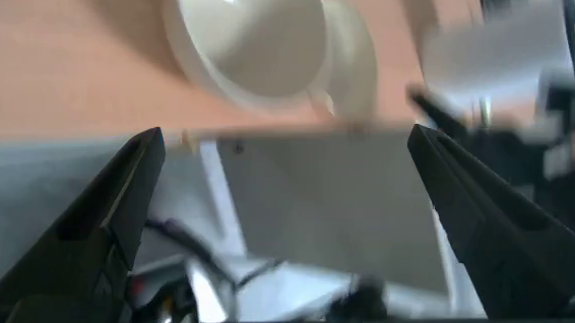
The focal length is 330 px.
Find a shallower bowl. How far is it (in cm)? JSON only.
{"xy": [352, 57], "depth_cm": 42.0}
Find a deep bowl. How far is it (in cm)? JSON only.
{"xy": [245, 31], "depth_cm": 29.9}
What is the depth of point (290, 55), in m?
0.28
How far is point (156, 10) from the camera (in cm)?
24.7
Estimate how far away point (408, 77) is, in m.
0.53
